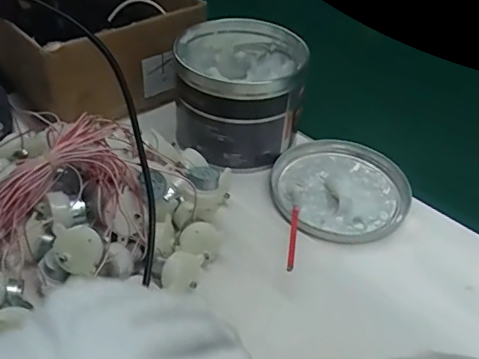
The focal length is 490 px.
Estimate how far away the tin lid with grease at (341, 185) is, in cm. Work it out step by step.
Opposite edges: (271, 191), (411, 191)
Physical span ≈ 13.7 cm
Span in pixels = 411 − 271 = 140 px
Depth = focal length × physical span / span in pixels = 490 × 13.7 / 140 = 48.0 cm
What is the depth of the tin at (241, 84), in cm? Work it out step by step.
Opposite edges: (241, 17), (241, 169)
Physical span ≈ 15.7 cm
Span in pixels = 169 − 17 = 152 px
Depth = focal length × physical span / span in pixels = 490 × 15.7 / 152 = 50.6 cm
